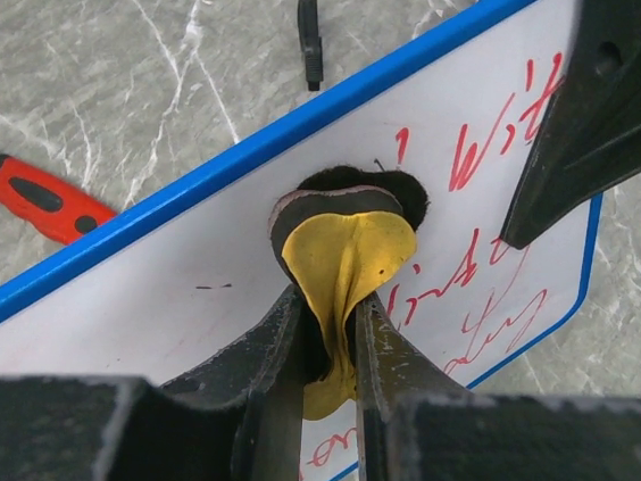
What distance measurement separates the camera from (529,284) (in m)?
0.216

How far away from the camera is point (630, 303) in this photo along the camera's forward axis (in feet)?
1.071

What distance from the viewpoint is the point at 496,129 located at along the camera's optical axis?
144mm

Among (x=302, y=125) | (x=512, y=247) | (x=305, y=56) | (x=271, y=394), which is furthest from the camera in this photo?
(x=305, y=56)

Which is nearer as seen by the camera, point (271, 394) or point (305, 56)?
point (271, 394)

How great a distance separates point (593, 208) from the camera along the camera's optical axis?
0.205 m

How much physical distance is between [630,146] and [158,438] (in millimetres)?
180

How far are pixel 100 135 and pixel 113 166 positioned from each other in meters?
0.027

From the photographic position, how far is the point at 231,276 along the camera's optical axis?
5.42 inches

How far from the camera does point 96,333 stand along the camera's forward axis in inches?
5.13

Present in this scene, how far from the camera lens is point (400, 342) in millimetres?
97

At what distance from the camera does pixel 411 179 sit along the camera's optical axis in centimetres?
13.9

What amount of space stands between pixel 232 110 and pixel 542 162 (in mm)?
266

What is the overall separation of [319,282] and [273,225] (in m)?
0.018

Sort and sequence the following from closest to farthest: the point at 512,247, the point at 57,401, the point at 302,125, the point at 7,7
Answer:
1. the point at 57,401
2. the point at 302,125
3. the point at 512,247
4. the point at 7,7

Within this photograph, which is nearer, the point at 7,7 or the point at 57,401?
the point at 57,401

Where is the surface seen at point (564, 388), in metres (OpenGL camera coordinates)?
(0.158, -0.096, -0.306)

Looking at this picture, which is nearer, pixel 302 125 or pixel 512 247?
pixel 302 125

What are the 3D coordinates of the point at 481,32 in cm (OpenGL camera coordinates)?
(4.0, 5.2, -11.9)

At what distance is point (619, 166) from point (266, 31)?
1.023 ft

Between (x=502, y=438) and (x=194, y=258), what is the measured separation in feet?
0.349

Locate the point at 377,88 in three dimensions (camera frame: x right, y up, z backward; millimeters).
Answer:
(14, 37, -118)

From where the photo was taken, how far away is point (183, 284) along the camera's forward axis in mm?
132
